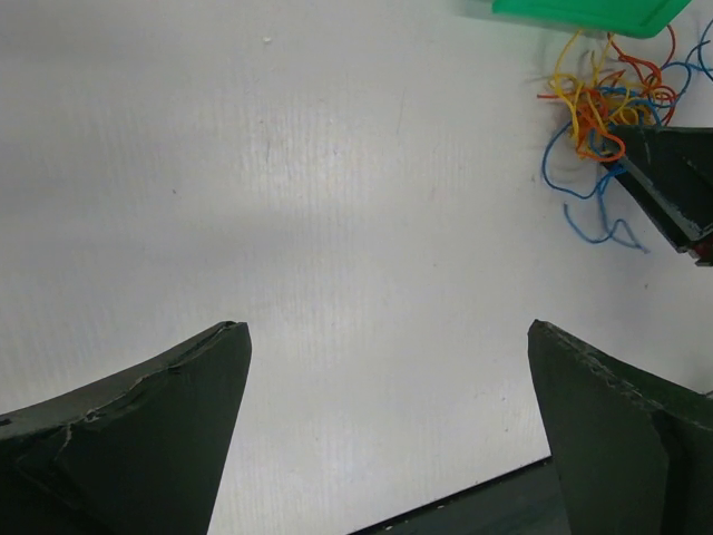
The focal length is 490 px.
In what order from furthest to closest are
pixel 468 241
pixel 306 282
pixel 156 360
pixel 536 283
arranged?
pixel 536 283
pixel 468 241
pixel 306 282
pixel 156 360

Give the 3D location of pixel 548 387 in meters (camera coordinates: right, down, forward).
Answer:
(0.051, 0.032, 0.125)

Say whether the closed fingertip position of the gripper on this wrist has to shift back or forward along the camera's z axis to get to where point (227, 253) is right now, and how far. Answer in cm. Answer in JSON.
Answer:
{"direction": "forward", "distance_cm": 9.5}

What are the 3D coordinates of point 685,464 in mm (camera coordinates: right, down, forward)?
(47, 28, 65)

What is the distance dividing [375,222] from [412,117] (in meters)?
0.060

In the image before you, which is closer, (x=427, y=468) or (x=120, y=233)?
(x=120, y=233)

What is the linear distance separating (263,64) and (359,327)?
148 millimetres

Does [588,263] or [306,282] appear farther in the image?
[588,263]

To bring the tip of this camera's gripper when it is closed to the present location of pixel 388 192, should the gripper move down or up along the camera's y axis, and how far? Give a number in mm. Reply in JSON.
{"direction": "up", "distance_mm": 62}

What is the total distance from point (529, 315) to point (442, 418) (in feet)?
0.311

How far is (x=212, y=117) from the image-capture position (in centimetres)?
22.6

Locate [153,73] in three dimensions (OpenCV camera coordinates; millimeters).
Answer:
(-86, -83, 212)

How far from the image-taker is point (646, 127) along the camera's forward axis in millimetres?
262

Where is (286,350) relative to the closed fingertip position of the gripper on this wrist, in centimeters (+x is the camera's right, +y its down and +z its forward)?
(-4.8, 2.6, 12.2)

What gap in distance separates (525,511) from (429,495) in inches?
4.28

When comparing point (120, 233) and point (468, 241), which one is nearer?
point (120, 233)

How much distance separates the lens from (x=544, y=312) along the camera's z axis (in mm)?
341

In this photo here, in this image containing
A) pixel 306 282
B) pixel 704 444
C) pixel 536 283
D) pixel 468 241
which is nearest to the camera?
pixel 704 444

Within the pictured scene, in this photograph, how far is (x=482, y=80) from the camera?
274 mm

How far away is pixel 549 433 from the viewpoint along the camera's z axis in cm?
12.4

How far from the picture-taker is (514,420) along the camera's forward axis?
35.8cm

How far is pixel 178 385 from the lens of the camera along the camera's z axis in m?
0.104

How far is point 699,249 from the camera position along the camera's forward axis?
0.248 m

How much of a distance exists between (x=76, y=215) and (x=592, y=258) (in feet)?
1.058

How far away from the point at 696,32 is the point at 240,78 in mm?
325

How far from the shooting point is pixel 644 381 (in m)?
0.089

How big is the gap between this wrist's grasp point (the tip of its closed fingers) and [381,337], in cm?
14.5
